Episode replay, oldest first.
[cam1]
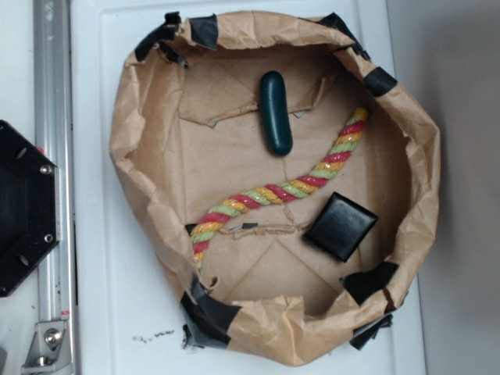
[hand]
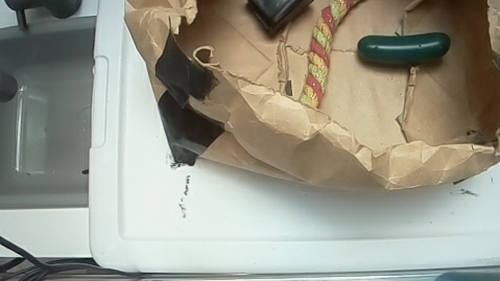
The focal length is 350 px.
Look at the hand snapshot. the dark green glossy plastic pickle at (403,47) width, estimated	2.4 cm
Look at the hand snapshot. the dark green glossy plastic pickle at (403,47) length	7.5 cm
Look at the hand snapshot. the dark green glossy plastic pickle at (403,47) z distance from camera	27.9 cm
